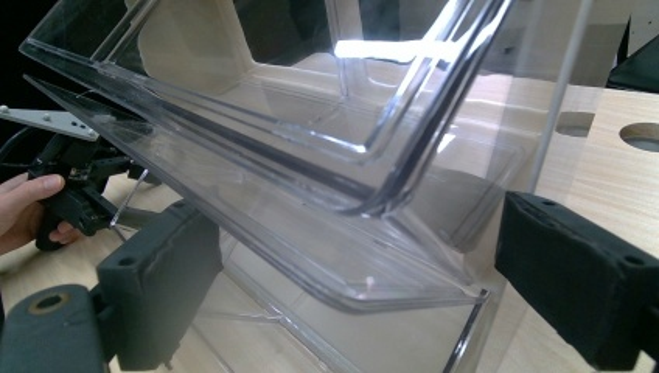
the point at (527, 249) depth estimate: 0.086 m
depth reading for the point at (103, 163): 0.387 m
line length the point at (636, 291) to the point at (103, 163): 0.456 m
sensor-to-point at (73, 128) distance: 0.317 m
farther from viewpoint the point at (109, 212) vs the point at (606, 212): the point at (109, 212)
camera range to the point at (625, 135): 0.349 m
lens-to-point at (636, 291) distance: 0.063 m
